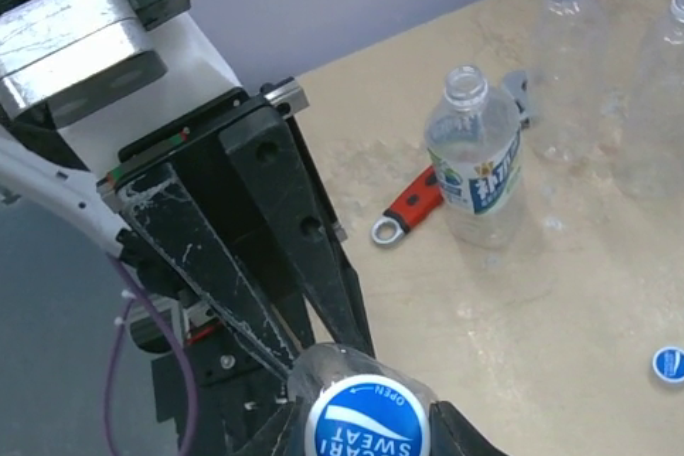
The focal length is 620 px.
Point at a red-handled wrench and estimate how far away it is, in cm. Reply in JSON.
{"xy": [419, 197], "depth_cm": 61.5}
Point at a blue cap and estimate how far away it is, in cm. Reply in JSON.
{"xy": [670, 363], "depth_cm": 48.0}
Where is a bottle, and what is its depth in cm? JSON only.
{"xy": [475, 139], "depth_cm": 45.6}
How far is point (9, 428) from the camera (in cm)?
62.4
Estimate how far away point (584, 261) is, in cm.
55.4
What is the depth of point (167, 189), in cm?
20.2
